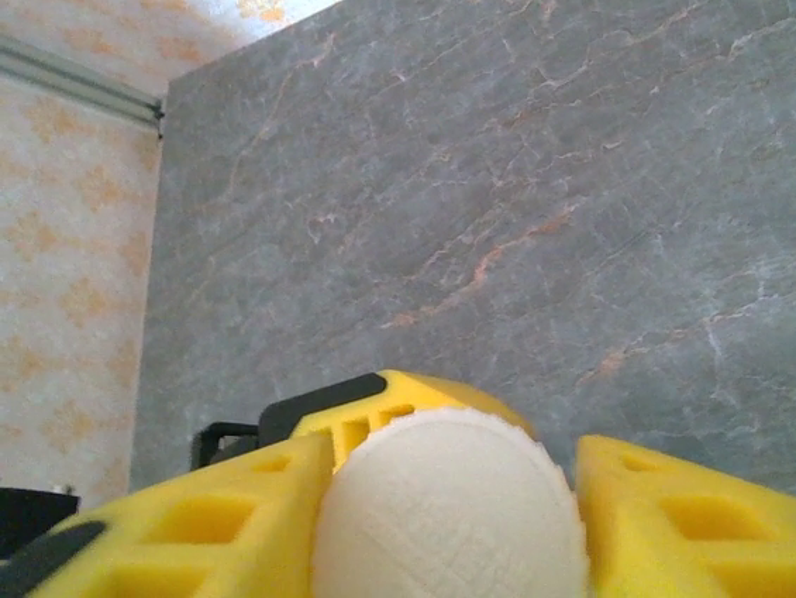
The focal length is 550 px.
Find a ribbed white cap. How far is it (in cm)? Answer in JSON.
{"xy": [451, 515], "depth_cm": 7.9}
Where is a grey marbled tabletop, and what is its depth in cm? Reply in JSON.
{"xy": [592, 175], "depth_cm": 36.9}
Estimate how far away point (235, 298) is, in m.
0.55
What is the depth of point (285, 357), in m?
0.50
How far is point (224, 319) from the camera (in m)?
0.55
